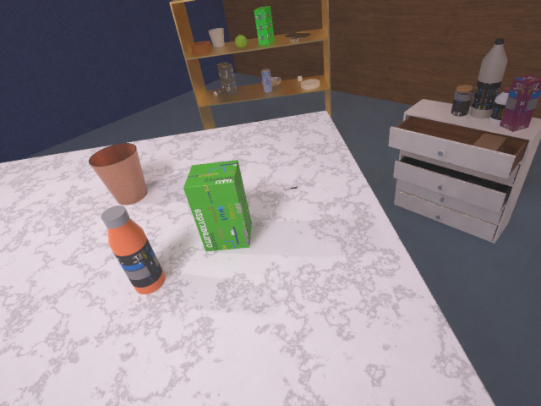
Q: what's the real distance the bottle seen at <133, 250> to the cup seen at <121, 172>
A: 239 mm
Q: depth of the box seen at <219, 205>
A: 474 mm
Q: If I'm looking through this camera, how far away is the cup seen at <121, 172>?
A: 617 mm
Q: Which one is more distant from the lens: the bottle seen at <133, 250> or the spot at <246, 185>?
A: The spot at <246, 185>
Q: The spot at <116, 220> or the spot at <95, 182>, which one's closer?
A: The spot at <116, 220>
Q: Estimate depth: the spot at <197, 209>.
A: 479 mm
